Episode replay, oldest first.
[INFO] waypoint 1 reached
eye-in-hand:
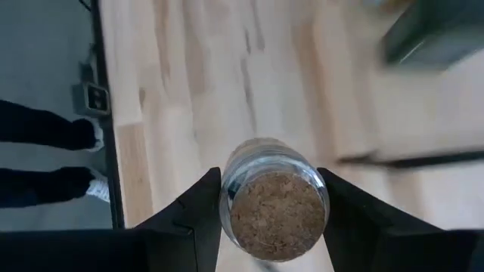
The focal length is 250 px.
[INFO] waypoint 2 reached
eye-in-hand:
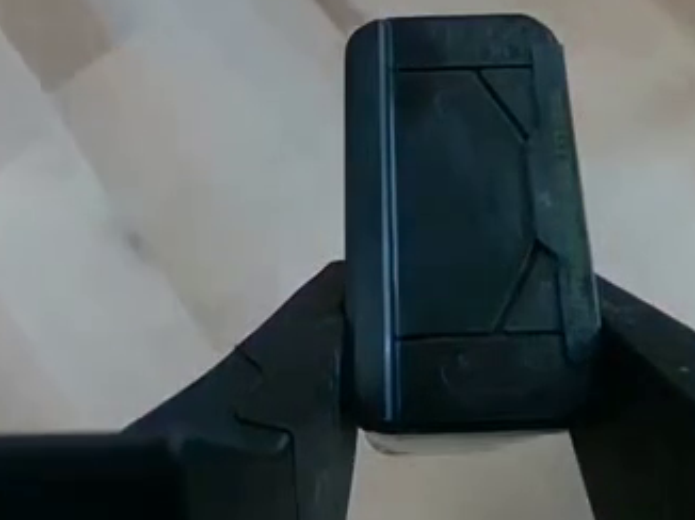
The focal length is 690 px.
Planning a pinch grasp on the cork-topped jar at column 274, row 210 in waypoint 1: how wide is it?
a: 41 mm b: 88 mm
a
